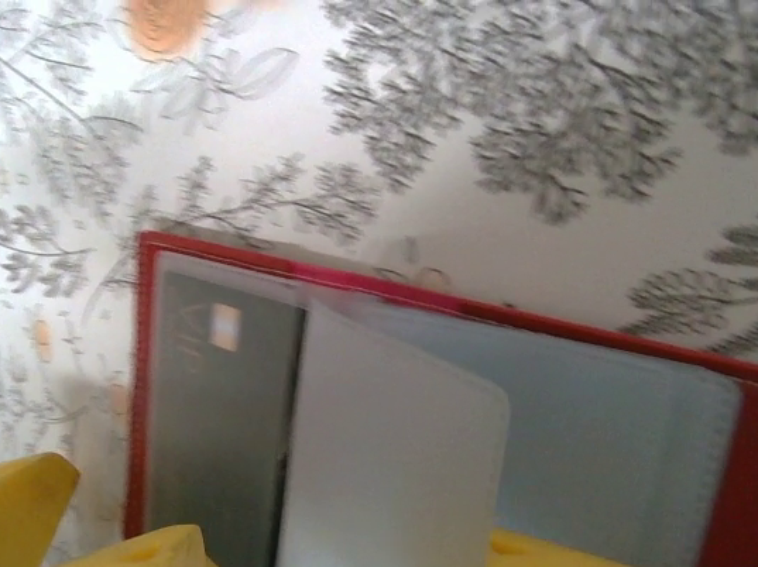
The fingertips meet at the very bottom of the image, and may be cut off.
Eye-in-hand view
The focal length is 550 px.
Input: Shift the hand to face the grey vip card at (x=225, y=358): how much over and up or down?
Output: 24 mm to the left, 8 mm up.
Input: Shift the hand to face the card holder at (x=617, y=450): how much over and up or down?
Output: 47 mm to the right, 19 mm up.
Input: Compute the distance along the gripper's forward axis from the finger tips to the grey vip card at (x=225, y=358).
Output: ~55 mm.
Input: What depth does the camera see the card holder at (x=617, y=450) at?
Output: ~87 mm.
